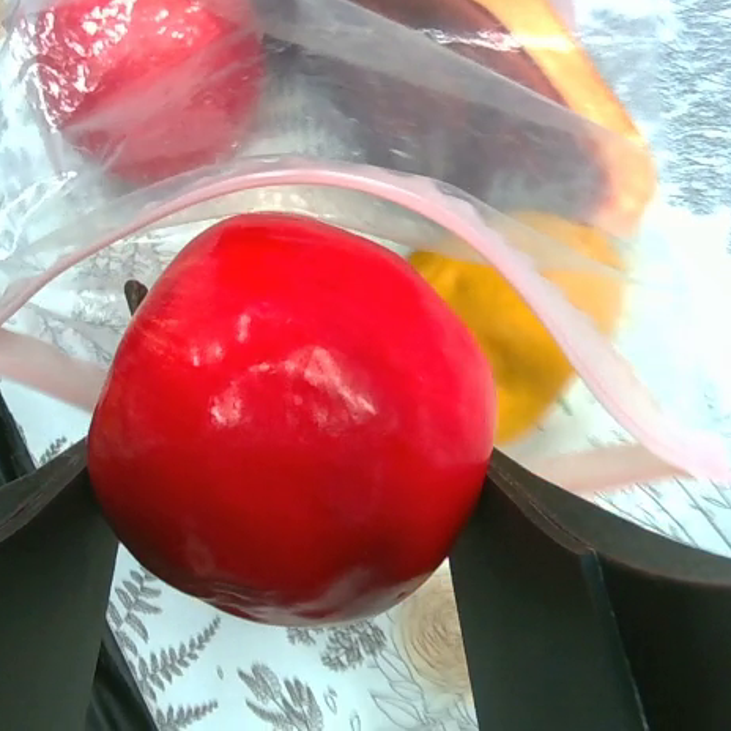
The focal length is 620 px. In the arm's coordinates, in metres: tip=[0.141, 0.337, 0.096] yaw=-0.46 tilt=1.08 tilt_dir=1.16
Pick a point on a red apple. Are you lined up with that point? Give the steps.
Red apple: at (293, 432)
Spot straight below the gripper: (286, 439)
Offset right in the image: about 0.008 m
Offset up in the image: about -0.004 m
Image right, in the arm's axes = (cos(yaw), sin(yaw)) = (cos(-0.46), sin(-0.46)) = (0.896, -0.444)
Image up, in the arm's axes = (-sin(yaw), cos(yaw)) = (0.444, 0.896)
Move = offset right * image right + offset up * image up = 0.008 * (0.896, -0.444) + (-0.004) * (0.444, 0.896) = (0.005, -0.007) m
Goal = tip + move = (0.141, 0.337) + (0.005, -0.007) = (0.146, 0.330) m
Distance to move = sqrt(0.005^2 + (-0.007)^2) = 0.009 m
Lined up (within 0.02 m)? 0.009 < 0.02, so yes
